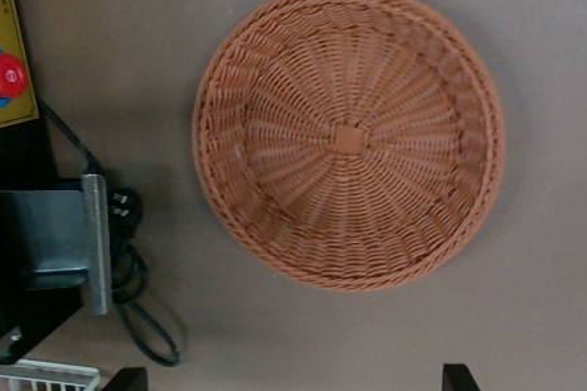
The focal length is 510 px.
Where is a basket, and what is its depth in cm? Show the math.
Position in the image: (351, 120)
Opposite edges: (229, 35), (470, 237)
Size in the image = √((470 − 229)² + (237 − 35)²) = 314 px
Real size ≈ 29.0 cm
Distance from the camera = focal length × real size / size in the image = 510 × 29.0 / 314 = 47.1 cm
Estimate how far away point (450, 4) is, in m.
0.483
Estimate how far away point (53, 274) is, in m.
0.535
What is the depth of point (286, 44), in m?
0.493
